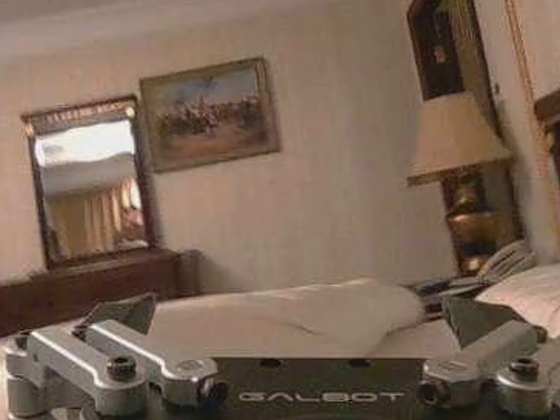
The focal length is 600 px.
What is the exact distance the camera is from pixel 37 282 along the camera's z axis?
3.188 m

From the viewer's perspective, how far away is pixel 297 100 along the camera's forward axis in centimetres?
363.1

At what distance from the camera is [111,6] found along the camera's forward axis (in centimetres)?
362.7

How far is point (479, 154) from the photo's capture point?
220.8cm

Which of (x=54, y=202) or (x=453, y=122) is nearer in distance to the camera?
(x=453, y=122)

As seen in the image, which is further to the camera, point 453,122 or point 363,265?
point 363,265

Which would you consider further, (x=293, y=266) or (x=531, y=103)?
(x=293, y=266)

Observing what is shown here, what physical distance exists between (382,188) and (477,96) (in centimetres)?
110.6

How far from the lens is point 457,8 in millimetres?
2596

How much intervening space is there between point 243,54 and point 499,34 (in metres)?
1.759

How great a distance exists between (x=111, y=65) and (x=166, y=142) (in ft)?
1.966

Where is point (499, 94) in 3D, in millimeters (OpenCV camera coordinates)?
(879, -465, 2394)

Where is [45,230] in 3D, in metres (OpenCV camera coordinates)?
(-1.413, 0.118, 3.614)

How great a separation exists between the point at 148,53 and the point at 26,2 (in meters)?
0.746

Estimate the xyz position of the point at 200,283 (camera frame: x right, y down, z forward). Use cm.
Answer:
(-47.3, 43.6, 362.7)

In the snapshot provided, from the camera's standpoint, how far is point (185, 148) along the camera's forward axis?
11.940ft

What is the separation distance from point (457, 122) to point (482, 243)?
473 millimetres

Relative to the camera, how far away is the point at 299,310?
3.653 ft

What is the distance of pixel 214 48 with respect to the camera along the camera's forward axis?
3.647 m

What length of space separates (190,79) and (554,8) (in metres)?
2.324

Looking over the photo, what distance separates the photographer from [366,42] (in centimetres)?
362.6
